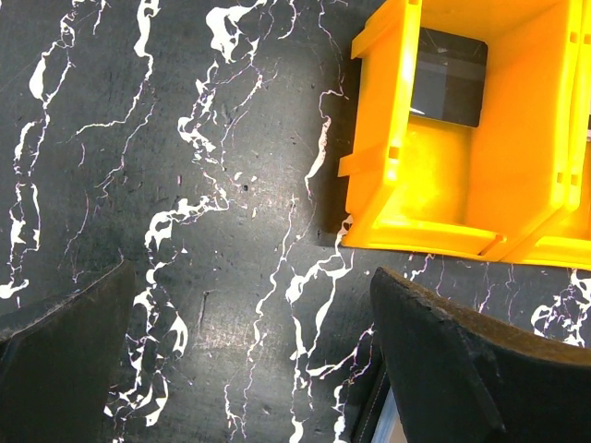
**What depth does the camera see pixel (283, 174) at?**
11.5 in

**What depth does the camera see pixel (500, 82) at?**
12.2 in

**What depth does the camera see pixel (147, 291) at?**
10.4 in

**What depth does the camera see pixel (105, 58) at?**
10.2 in

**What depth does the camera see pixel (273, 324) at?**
11.4 in

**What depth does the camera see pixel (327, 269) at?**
11.9 in

